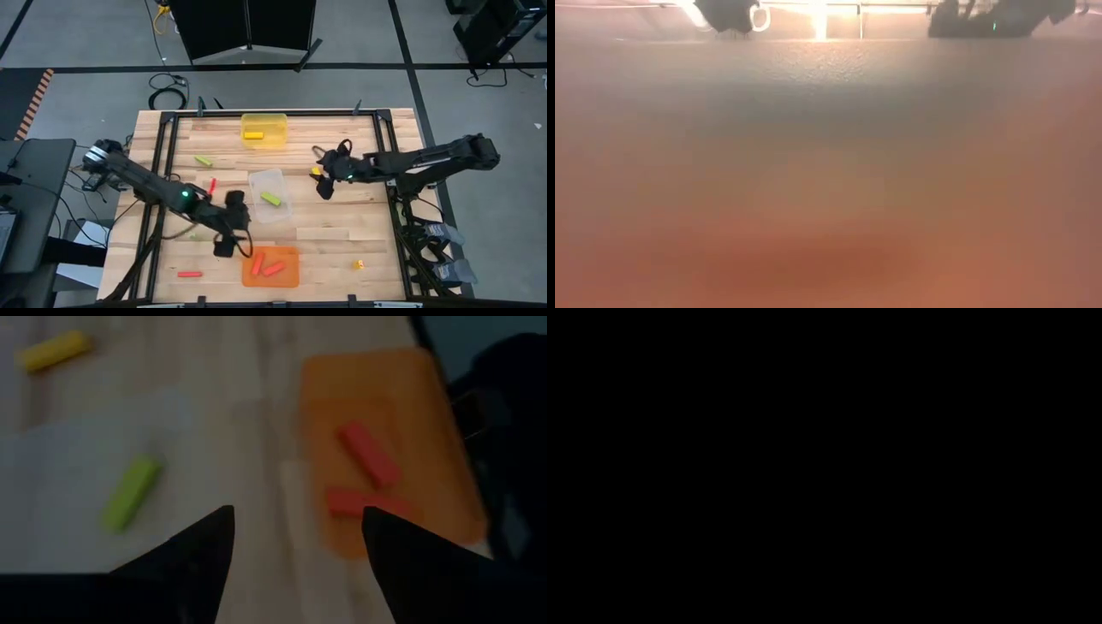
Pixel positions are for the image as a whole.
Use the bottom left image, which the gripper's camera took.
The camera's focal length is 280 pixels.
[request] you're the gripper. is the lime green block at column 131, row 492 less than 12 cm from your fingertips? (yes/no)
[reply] no
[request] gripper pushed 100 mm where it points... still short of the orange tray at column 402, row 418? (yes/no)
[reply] yes
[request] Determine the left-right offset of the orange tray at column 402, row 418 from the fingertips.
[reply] right: 12.7 cm
